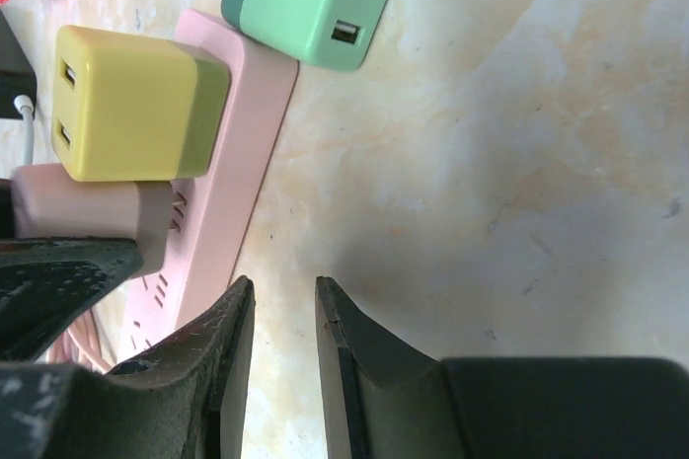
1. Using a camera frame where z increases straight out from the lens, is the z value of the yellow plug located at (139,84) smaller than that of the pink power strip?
yes
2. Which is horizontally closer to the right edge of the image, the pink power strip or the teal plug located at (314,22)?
the teal plug
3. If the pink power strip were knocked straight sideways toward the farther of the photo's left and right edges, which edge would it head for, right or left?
right
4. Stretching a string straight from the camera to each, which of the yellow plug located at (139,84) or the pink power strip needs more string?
the pink power strip
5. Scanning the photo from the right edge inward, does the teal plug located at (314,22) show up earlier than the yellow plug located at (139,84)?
yes
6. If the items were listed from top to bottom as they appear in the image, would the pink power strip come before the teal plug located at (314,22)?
no
